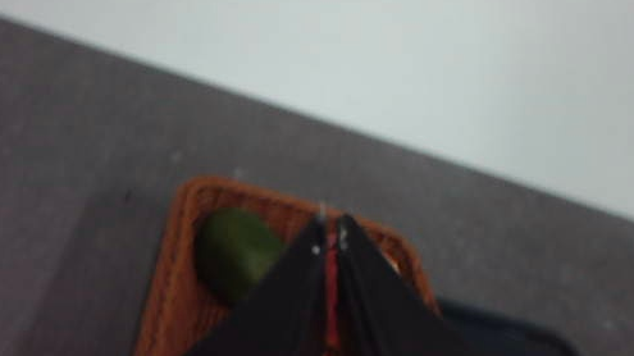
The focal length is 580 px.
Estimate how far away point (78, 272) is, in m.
0.401
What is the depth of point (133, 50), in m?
0.737
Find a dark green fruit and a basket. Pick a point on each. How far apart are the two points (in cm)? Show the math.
Dark green fruit: pixel (237, 254), depth ≈ 39.4 cm
Basket: pixel (173, 306), depth ≈ 32.7 cm
Gap in the image plane ≈ 2.7 cm
Depth gap = 39.4 − 32.7 = 6.7 cm
Distance = √(gap in the image plane² + depth gap²) = √(2.7² + 6.7²) = 7.2 cm
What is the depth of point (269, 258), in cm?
39.8
